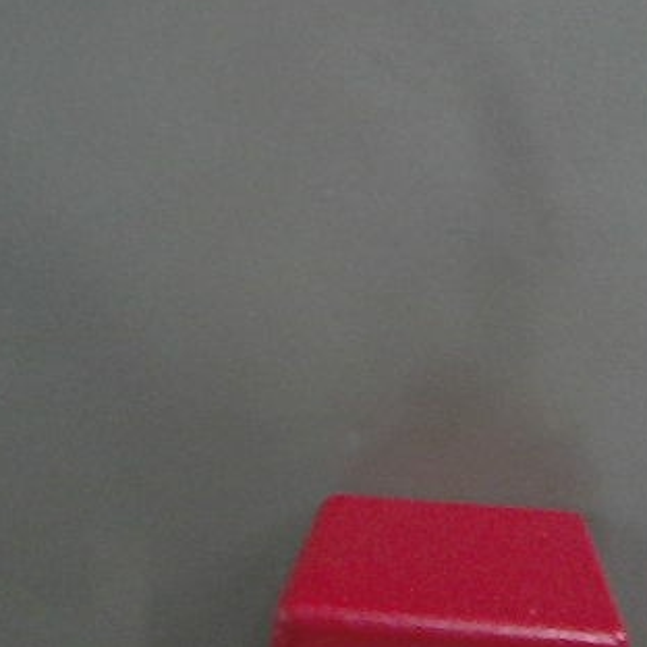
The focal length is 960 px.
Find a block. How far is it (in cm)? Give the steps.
Location: (413, 596)
Opposite edges: (285, 593), (608, 593)
Size in the image = 608 − 285 = 323 px
Physical size ≈ 4.9 cm
Depth = focal length × physical size ÷ size in the image = 960 × 4.9 ÷ 323 = 14.6 cm
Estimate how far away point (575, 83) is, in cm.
18.2
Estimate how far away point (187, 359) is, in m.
0.19
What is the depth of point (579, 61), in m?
0.18
